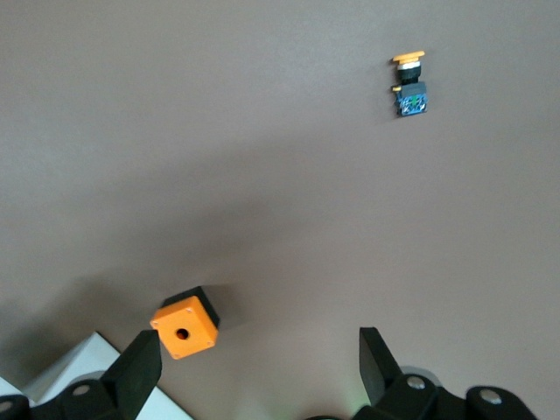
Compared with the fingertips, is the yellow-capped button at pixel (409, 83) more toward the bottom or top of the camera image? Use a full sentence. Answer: The yellow-capped button at pixel (409, 83) is nearer the top of the camera image than the fingertips.
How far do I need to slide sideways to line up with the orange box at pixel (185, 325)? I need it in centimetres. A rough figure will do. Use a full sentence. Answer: To be in line with the orange box at pixel (185, 325), the fingertips should slide 13 centimetres to the left.
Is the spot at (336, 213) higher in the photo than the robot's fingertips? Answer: Yes.
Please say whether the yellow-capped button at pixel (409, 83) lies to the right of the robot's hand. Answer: Yes
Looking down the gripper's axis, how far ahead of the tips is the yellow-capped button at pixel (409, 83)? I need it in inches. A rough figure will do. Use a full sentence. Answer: In the pointing direction, the distance still to close between the jaws and the yellow-capped button at pixel (409, 83) is 12 inches.
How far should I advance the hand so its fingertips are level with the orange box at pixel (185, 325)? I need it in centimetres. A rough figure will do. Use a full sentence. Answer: The remaining forward travel before the fingers are even with the orange box at pixel (185, 325) is 34 centimetres.
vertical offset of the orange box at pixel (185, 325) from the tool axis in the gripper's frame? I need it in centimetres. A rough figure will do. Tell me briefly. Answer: It's 16 centimetres down.
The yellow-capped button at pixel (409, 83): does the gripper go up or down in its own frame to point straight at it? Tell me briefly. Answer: Shift up.
